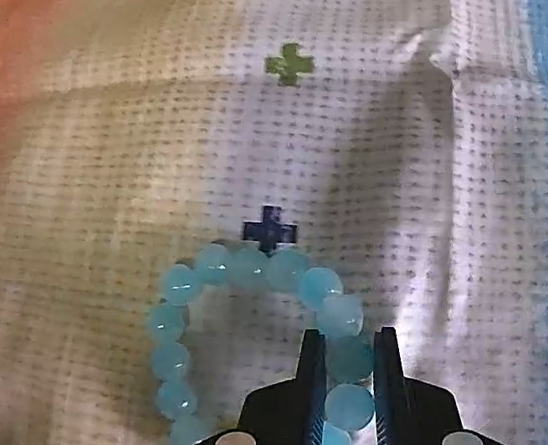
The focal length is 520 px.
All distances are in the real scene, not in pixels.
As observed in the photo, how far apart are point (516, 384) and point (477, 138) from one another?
0.240 feet

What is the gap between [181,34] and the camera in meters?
0.187

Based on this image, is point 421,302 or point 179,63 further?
point 179,63

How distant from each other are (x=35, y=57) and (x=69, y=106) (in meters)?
0.045

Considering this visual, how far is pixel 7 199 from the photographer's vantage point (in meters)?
0.178

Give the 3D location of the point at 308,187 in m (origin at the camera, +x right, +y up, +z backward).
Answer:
(0.010, 0.010, -0.152)

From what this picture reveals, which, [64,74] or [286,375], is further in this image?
[64,74]

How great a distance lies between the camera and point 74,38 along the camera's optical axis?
0.205 meters

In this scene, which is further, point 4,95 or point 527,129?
point 4,95

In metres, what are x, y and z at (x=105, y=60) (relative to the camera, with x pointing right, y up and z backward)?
(-0.069, 0.064, -0.192)

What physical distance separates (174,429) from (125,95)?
0.117 metres

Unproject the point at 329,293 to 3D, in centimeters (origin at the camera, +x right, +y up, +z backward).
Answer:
(1.4, -1.8, -13.3)

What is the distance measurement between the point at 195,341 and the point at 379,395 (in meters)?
0.063

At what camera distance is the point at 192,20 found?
189mm

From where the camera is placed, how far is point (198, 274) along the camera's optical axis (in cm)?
14.6

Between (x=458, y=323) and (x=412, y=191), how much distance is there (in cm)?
4.0

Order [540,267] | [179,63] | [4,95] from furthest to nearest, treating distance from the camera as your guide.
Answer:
[4,95] > [179,63] > [540,267]

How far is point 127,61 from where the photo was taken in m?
0.188

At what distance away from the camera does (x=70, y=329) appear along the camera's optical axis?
153mm

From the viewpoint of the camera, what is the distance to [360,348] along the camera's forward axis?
0.404 feet

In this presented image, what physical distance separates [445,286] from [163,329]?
7.9cm

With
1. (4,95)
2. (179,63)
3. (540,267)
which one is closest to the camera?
(540,267)

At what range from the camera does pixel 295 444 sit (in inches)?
3.18
